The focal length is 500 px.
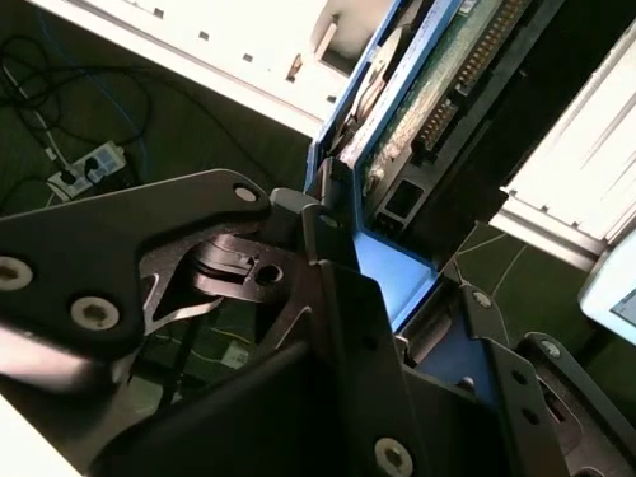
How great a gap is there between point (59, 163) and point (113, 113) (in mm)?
230

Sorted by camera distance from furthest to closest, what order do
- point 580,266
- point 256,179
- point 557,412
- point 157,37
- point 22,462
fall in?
point 256,179
point 580,266
point 157,37
point 557,412
point 22,462

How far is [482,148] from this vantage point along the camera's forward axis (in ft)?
0.397

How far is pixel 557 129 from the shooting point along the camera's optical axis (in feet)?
1.491

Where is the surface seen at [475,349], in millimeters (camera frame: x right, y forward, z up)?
(33, 105, -23)

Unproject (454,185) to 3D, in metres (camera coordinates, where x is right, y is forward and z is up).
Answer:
(0.034, 0.126, 0.013)

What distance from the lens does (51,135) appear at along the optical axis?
4.481 feet

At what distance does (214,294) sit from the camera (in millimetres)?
109

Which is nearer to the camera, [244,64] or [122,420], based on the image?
[122,420]

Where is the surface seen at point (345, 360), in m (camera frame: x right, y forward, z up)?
(0.004, 0.076, -0.019)

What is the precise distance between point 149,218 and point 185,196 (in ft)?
0.037

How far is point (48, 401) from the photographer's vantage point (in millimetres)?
65

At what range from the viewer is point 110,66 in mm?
1277

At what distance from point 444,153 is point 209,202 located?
0.059m

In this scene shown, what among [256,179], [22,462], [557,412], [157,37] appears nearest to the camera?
[22,462]

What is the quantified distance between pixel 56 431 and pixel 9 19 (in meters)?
1.472

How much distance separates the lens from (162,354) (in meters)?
1.735

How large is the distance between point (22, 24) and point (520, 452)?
1481mm

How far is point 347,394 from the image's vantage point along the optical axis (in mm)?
71

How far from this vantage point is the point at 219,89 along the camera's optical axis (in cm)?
44.9

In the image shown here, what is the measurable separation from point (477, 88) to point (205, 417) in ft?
0.307

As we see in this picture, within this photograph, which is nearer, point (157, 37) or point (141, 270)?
point (141, 270)

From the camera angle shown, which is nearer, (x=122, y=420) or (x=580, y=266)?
(x=122, y=420)
